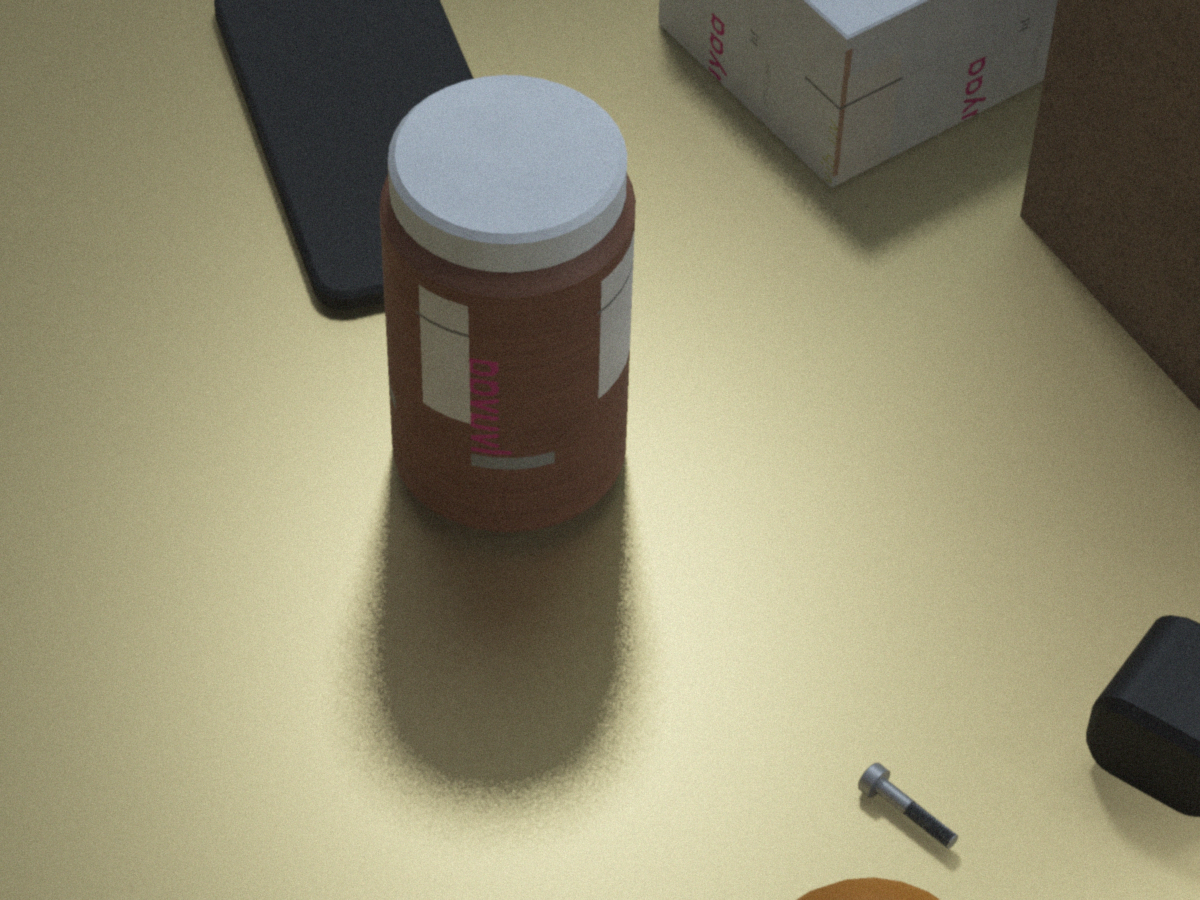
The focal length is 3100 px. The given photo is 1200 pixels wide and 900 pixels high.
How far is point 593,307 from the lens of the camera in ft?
2.827

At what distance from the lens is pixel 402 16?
1.065 meters

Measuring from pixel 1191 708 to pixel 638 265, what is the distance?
249mm

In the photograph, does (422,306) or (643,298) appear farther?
(643,298)

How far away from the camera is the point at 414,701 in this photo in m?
0.890

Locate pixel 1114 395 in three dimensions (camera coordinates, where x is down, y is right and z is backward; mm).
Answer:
(-17, 161, -971)

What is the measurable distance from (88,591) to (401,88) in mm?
224

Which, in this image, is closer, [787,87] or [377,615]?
[377,615]

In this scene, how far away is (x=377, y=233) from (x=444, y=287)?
0.510 ft

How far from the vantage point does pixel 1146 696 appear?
0.854 meters

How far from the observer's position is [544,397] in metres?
0.879

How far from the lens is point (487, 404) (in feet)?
2.885

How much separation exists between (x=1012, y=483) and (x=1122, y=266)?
3.26 inches

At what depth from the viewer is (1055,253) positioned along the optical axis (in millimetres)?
1009

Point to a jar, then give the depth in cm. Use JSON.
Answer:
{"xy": [508, 301], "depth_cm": 84.6}

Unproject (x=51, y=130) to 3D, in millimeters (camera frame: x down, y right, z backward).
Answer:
(-107, -183, -1038)

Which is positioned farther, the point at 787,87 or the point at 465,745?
the point at 787,87

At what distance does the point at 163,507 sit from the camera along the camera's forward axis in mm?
935
